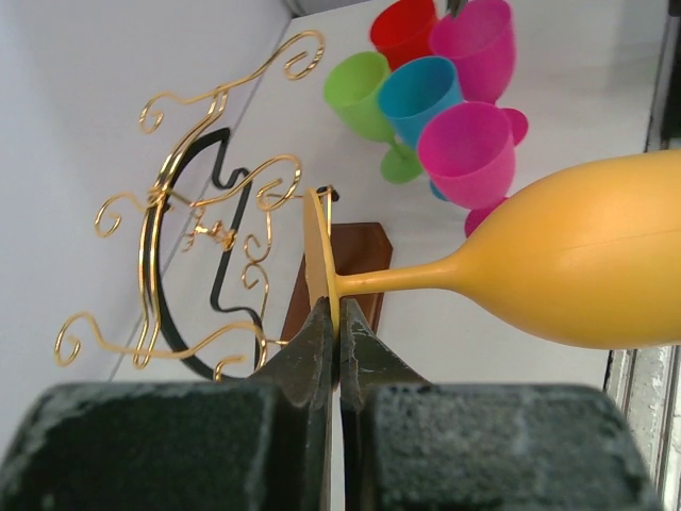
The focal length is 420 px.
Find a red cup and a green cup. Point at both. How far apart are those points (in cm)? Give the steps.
Red cup: pixel (402, 18), depth ≈ 50.6 cm
Green cup: pixel (353, 84), depth ≈ 51.5 cm
Difference in the image plane ≈ 9.9 cm
Depth difference = 51.5 − 50.6 = 0.9 cm
Distance = √(difference in the image plane² + depth difference²) = √(9.9² + 0.9²) = 9.9 cm
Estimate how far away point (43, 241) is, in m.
0.63
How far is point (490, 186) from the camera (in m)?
0.37
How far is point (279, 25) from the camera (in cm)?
95.6
